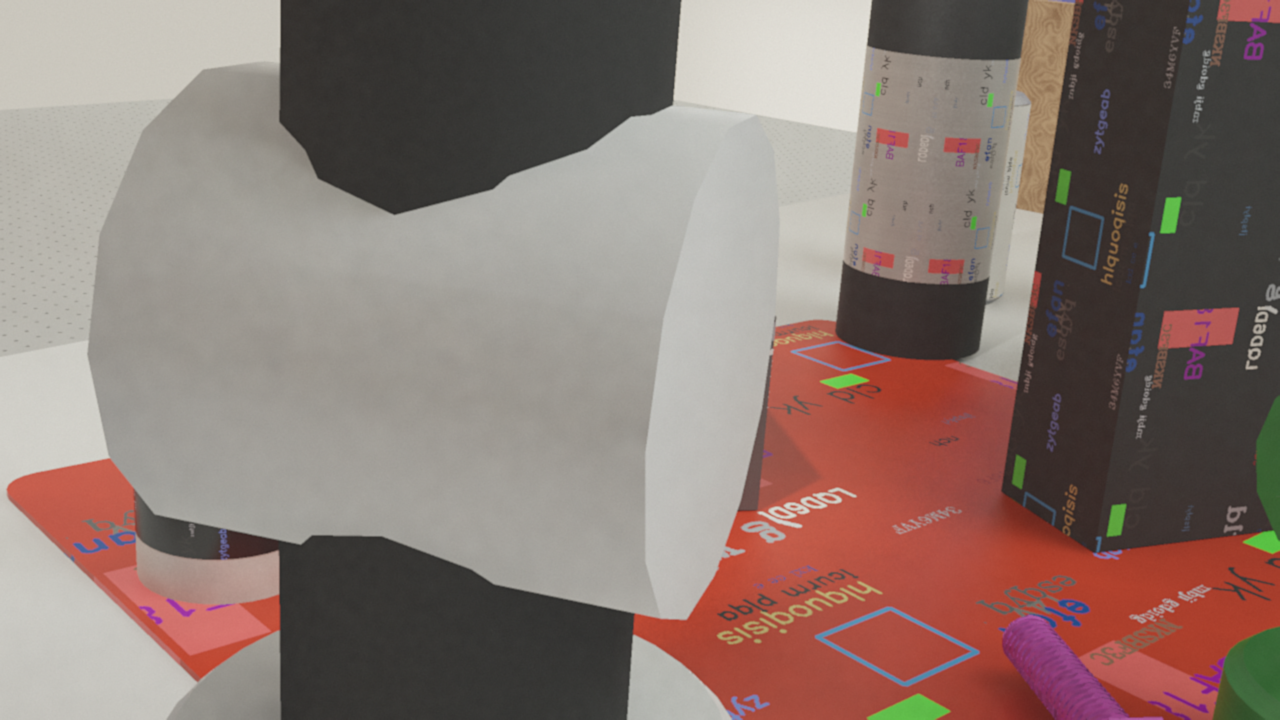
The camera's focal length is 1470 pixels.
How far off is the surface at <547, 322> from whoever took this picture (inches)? 9.7 inches, roughly.
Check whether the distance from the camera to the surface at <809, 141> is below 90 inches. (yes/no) No
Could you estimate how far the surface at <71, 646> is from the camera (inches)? The depth is 16.7 inches.
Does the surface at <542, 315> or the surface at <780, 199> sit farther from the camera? Probably the surface at <780, 199>.
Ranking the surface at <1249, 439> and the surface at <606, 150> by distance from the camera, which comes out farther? The surface at <1249, 439>.
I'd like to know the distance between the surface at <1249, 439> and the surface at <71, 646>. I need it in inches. It comes to 16.0 inches.
